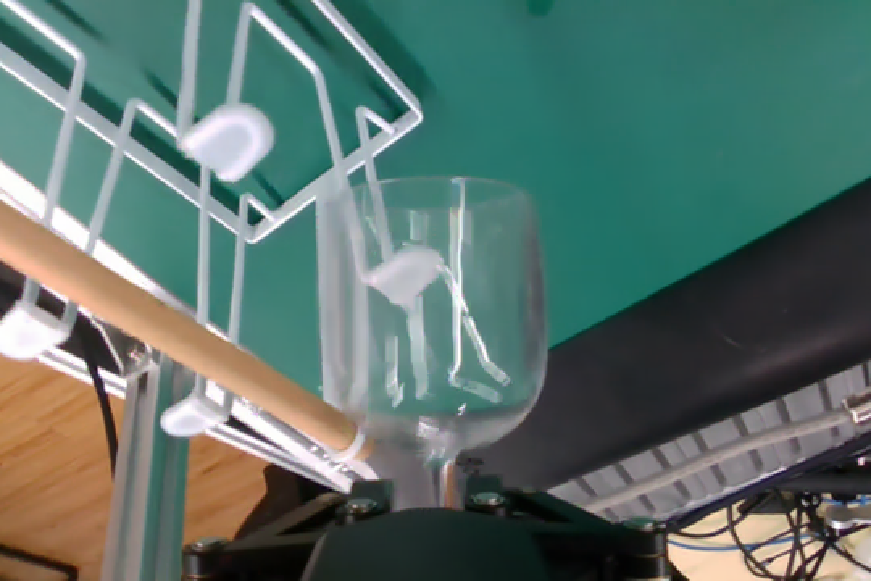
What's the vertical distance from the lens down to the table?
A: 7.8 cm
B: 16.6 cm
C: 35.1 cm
C

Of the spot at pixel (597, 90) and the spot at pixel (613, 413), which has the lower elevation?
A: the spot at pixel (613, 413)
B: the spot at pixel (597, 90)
B

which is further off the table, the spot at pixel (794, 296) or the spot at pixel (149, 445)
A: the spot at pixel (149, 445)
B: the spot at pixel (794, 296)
A

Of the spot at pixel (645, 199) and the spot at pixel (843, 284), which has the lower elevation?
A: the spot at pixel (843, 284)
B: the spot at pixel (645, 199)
B

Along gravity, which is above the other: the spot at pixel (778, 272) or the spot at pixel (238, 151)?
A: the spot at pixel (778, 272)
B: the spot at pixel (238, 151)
B

